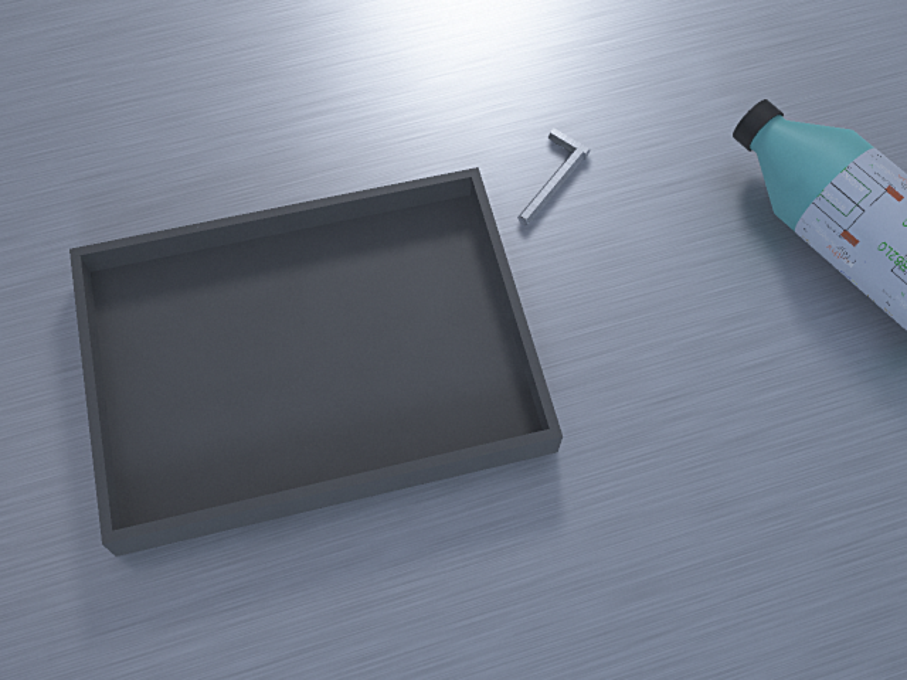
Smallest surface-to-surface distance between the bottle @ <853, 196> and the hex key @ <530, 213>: 9 centimeters
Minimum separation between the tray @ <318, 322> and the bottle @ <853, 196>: 16 centimeters
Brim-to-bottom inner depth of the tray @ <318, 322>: 2 centimeters
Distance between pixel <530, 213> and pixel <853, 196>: 19 centimeters
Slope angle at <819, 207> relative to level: 60°
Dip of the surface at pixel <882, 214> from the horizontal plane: 26°
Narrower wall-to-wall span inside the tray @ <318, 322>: 17 centimeters
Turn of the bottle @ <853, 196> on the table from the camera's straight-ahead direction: 42°
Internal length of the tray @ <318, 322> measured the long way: 23 centimeters
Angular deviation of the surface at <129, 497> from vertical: 90°
